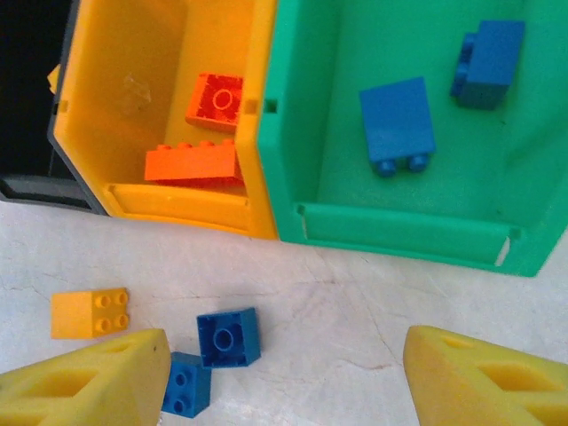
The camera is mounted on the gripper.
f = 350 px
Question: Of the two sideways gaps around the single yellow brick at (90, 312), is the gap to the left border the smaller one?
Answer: yes

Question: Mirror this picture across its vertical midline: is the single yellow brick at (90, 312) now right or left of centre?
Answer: right

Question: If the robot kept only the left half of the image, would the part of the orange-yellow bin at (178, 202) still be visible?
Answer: yes

